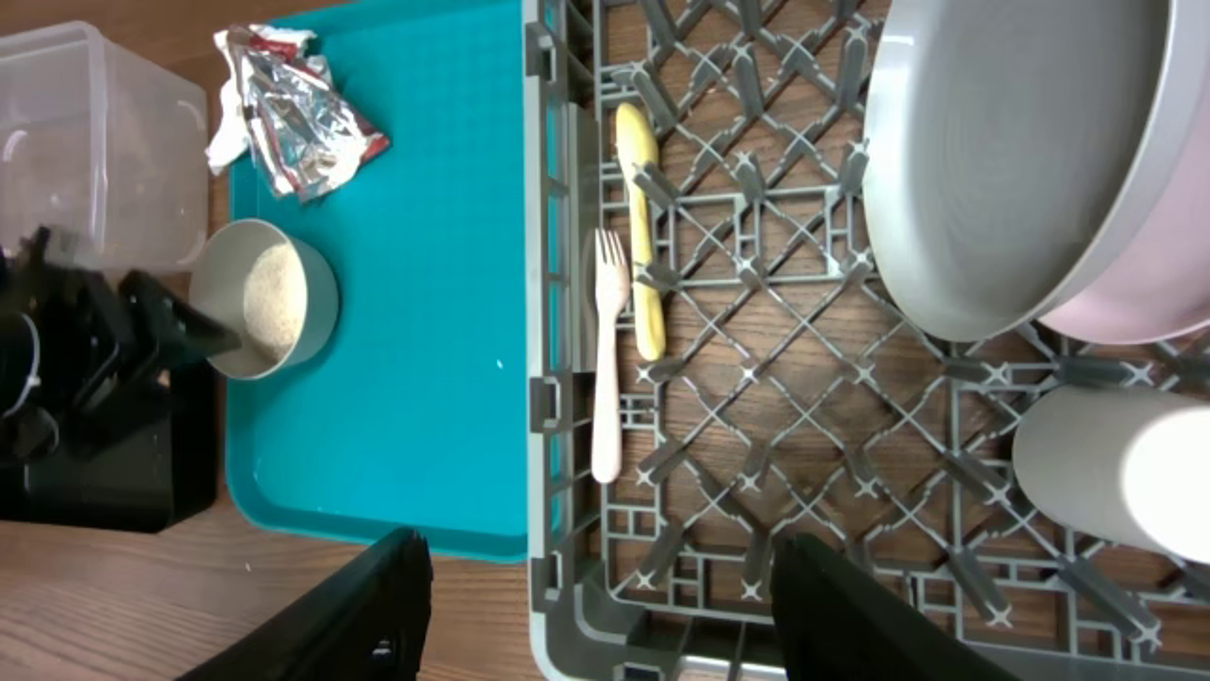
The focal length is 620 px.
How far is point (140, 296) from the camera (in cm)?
37.0
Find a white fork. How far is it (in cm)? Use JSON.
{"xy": [611, 256], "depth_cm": 38.0}
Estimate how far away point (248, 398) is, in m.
0.51
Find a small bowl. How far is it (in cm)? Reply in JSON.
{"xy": [237, 244], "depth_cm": 47.9}
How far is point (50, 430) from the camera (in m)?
0.35
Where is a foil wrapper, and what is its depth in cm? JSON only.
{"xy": [312, 139], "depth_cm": 45.7}
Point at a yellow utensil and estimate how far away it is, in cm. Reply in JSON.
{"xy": [636, 139], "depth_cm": 36.9}
